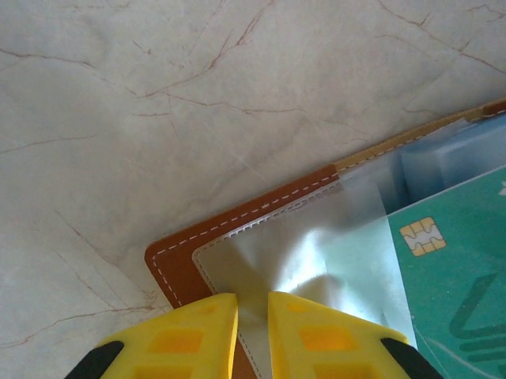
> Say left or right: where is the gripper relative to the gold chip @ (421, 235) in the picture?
left
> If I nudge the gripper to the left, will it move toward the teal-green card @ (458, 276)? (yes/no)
no
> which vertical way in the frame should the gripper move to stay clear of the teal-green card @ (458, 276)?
down
